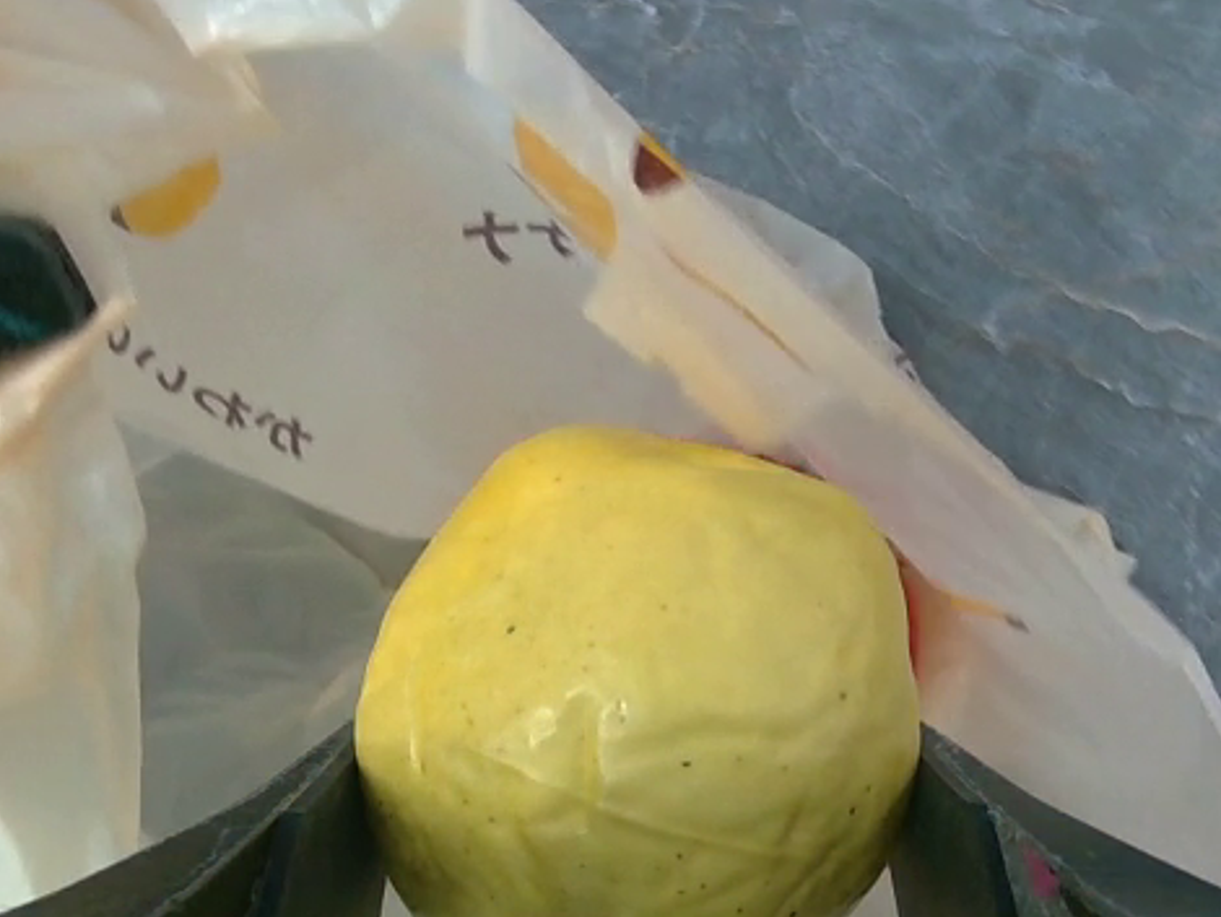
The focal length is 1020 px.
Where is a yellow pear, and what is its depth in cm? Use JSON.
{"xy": [640, 723], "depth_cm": 10.5}
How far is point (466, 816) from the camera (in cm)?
11.0
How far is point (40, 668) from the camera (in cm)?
12.6
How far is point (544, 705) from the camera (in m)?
0.107
